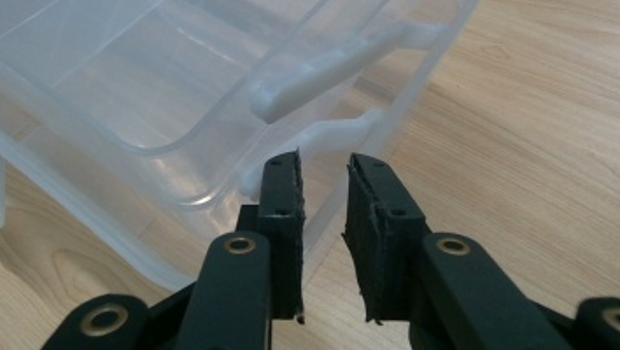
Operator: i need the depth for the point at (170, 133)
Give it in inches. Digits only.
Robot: 10
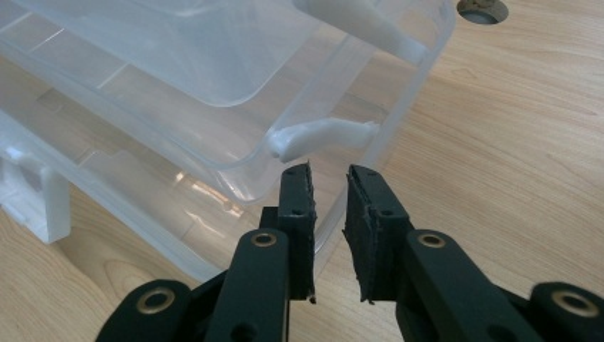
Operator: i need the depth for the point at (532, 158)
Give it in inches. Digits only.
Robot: 9
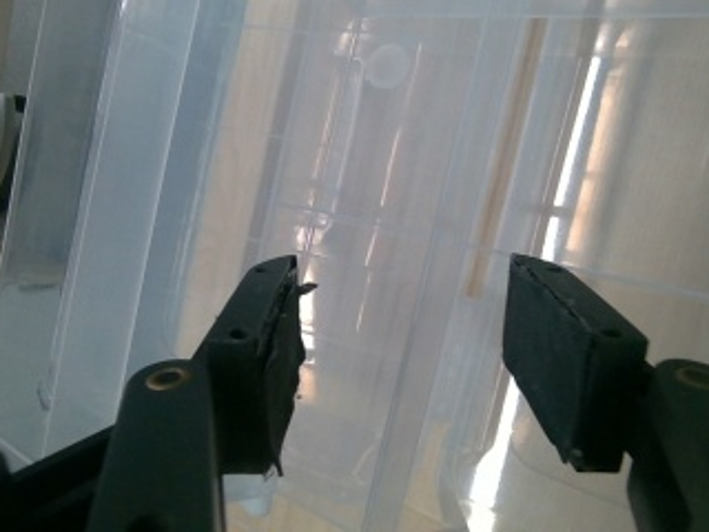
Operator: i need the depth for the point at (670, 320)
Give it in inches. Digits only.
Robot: 10
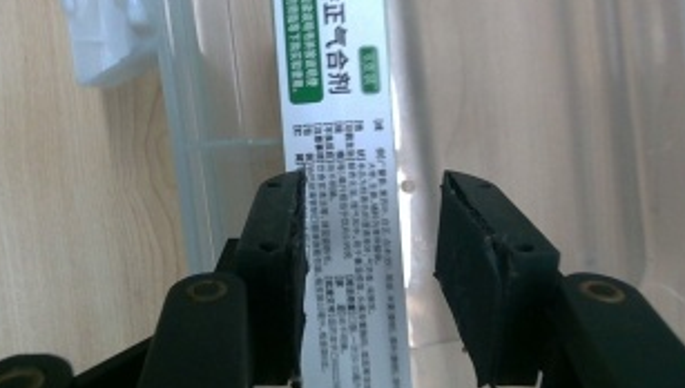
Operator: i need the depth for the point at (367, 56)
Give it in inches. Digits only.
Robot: 5
